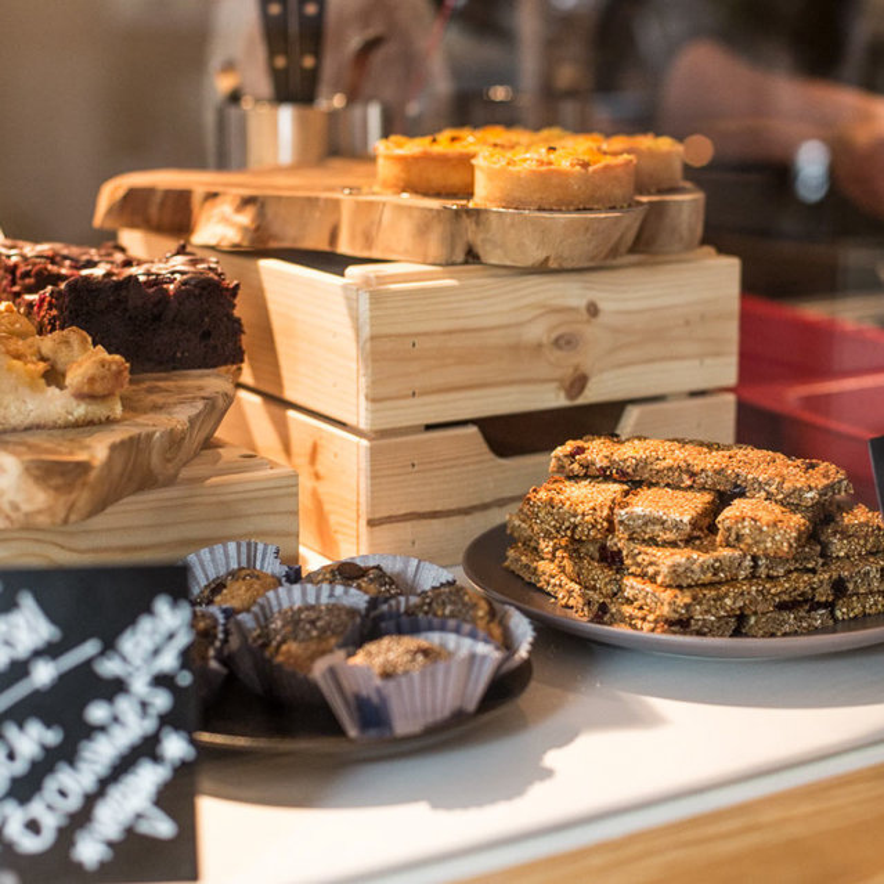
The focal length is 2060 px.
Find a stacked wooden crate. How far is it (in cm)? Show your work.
Location: (459, 376)
Edges: (238, 399), (736, 354)
Apparent size = √((736 − 238)² + (399 − 354)²) = 500 px
Real size ≈ 30.3 cm
Distance from the camera = focal length × real size ÷ apparent size = 2060 × 30.3 ÷ 500 = 124.8 cm
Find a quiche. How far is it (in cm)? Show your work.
Location: (552, 177)
Edges: (475, 177), (634, 179)
Apparent size = √((634 − 475)² + (179 − 177)²) = 159 px
Real size ≈ 9.1 cm
Distance from the camera = focal length × real size ÷ apparent size = 2060 × 9.1 ÷ 159 = 117.9 cm
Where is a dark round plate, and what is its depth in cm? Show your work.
Location: (324, 729)
Edges: (194, 735), (520, 693)
Apparent size = √((520 − 194)² + (735 − 693)²) = 329 px
Real size ≈ 15.1 cm
Distance from the camera = focal length × real size ÷ apparent size = 2060 × 15.1 ÷ 329 = 94.5 cm
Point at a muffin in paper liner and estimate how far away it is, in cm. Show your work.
Location: (408, 689)
Edges: (329, 704), (495, 670)
Apparent size = √((495 − 329)² + (704 − 670)²) = 169 px
Real size ≈ 7.6 cm
Distance from the camera = focal length × real size ÷ apparent size = 2060 × 7.6 ÷ 169 = 92.6 cm
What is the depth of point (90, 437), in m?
1.019
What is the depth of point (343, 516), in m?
1.221
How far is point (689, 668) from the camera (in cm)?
106.7
